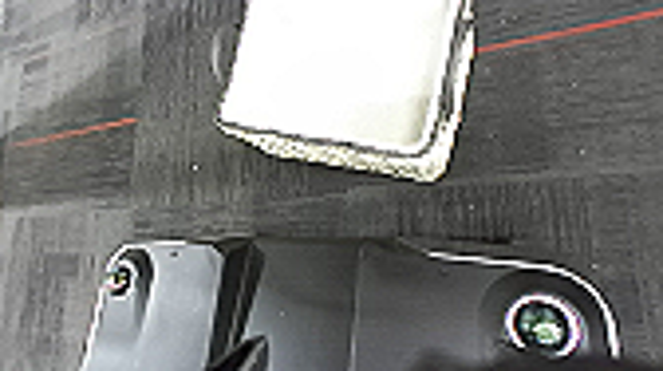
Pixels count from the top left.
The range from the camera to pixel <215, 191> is 82 centimeters.
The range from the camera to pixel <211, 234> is 81 centimeters.
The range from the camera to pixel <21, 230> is 111 centimeters.
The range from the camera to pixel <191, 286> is 47 centimeters.
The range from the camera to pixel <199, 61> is 90 centimeters.
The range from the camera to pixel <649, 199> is 49 centimeters.
